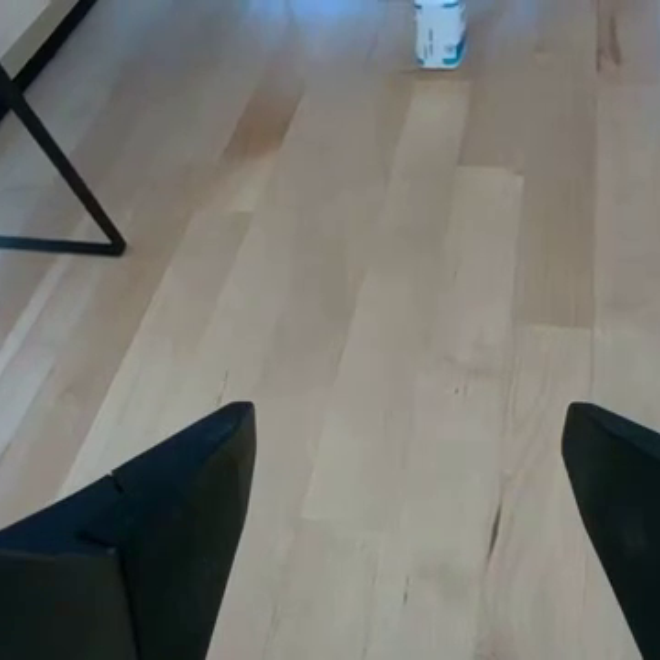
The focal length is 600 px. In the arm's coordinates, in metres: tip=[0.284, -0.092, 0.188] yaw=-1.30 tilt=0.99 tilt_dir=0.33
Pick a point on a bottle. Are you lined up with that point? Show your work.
Bottle: at (444, 30)
Spot straight below the gripper: (420, 637)
Error right in the picture ≈ 0.049 m
Error up in the picture ≈ 0.421 m
Picture right, in the arm's axes = (cos(yaw), sin(yaw)) = (cos(-1.30), sin(-1.30)) = (0.267, -0.964)
Picture up, in the arm's axes = (-sin(yaw), cos(yaw)) = (0.964, 0.267)
Move = error right × picture right + error up × picture up = 0.049 × (0.267, -0.964) + 0.421 × (0.964, 0.267) = (0.419, 0.065) m
Target = tip + move = (0.284, -0.092) + (0.419, 0.065) = (0.703, -0.027) m
Distance to move = √(0.419² + 0.065²) = 0.424 m
Lined up (within 0.02 m)? 0.424 ≥ 0.02, so no
